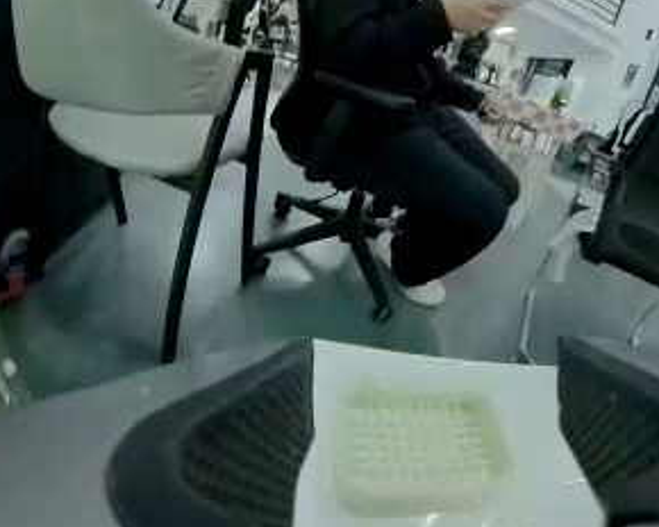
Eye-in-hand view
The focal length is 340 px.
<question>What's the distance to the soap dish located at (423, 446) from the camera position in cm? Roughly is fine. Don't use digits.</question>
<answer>Twenty-three centimetres</answer>
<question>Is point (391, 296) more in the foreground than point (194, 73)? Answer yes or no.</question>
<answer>No</answer>
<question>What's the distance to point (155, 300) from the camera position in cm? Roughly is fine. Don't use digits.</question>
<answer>Ninety-two centimetres</answer>
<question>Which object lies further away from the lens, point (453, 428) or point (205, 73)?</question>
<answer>Point (205, 73)</answer>
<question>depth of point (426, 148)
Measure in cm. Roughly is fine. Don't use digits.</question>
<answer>Seventy-one centimetres</answer>
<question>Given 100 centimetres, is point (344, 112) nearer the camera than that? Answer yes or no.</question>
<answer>Yes</answer>
